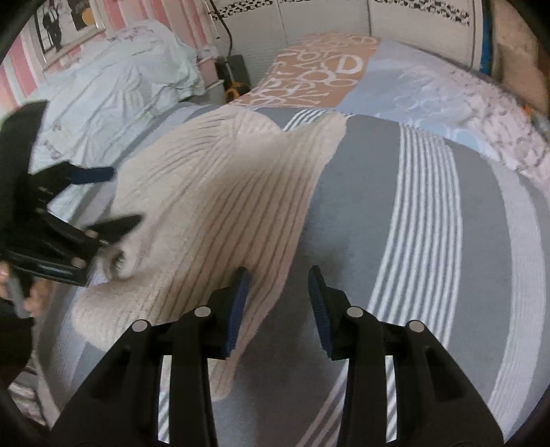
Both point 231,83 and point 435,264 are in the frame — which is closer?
point 435,264

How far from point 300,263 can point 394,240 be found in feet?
0.301

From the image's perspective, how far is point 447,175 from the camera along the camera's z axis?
20.0 cm

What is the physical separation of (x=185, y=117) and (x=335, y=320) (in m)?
0.513

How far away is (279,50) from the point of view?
1.803m

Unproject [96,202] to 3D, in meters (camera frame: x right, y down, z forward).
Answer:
(-0.378, -0.038, 0.328)

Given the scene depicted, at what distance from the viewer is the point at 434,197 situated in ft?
0.620

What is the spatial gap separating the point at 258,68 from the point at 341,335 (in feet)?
9.195

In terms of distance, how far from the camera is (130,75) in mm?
947

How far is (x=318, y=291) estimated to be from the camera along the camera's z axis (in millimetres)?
93

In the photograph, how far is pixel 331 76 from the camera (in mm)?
817

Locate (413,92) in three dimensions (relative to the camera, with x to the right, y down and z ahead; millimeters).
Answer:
(520, -481, 563)

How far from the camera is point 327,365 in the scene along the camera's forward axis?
128mm

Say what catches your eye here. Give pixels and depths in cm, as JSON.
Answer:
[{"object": "grey striped bedspread", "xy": [430, 213], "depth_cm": 18.0}]

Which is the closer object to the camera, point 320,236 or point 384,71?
point 320,236

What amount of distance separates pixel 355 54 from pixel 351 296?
4.034ft

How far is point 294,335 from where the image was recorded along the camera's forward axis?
5.81 inches

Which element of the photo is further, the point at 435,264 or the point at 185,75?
the point at 185,75
